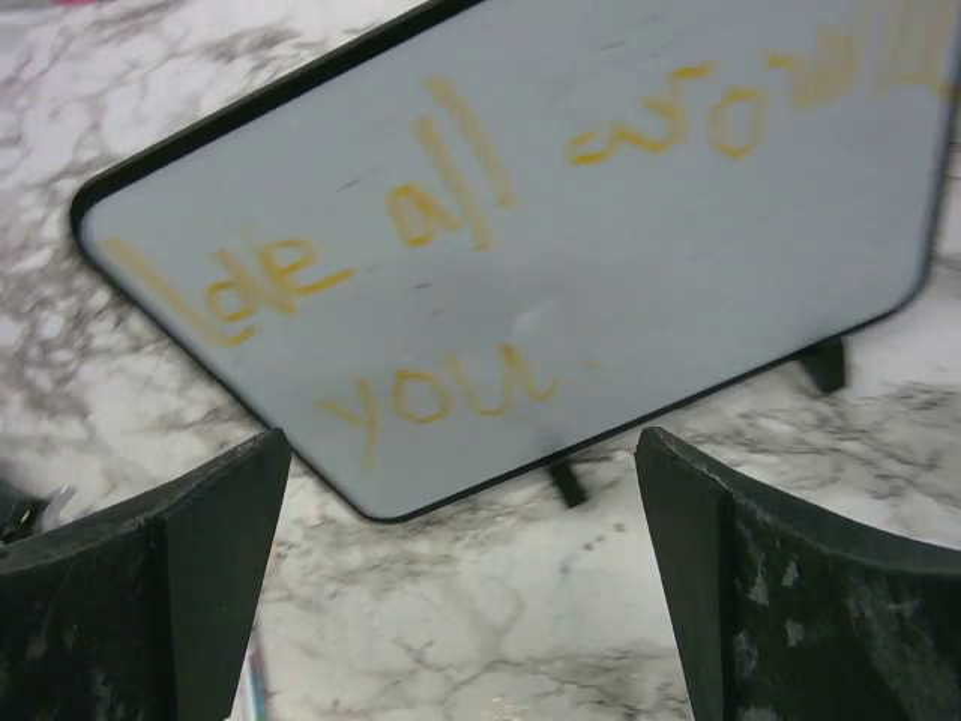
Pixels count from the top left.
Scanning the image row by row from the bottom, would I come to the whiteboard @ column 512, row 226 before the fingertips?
No.
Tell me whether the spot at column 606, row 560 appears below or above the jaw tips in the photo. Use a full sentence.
In the photo, the spot at column 606, row 560 is below the jaw tips.
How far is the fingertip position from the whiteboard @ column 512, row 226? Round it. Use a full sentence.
The distance separating the whiteboard from the fingertips is 9 cm.
